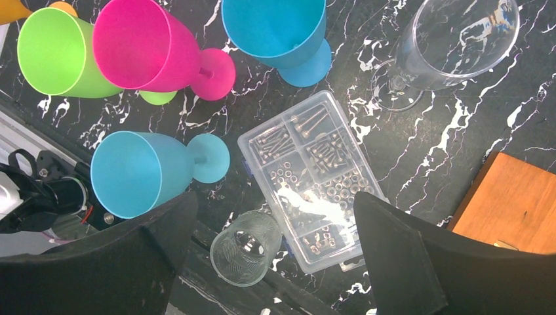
Would a person facing the camera see the green cup at pixel (x=60, y=72) to the right of the blue cup at pixel (x=145, y=167)?
a. yes b. no
=> a. yes
Mirror the photo across its vertical centre line. From the green cup at pixel (x=60, y=72), which way is the pink cup at pixel (x=149, y=57) now, left or right?
a. left b. right
=> a. left
Is the right half of the image free of the pink cup at pixel (x=149, y=57)?
a. no b. yes
=> b. yes
Which side of the image, left or right, is nearer to the blue cup at pixel (x=145, y=167)?
a. right b. left
=> b. left
Rotating the picture 90 degrees counterclockwise, which would sit farther left, the green cup at pixel (x=60, y=72) or the blue cup at pixel (x=145, y=167)?
a. the blue cup b. the green cup
=> b. the green cup
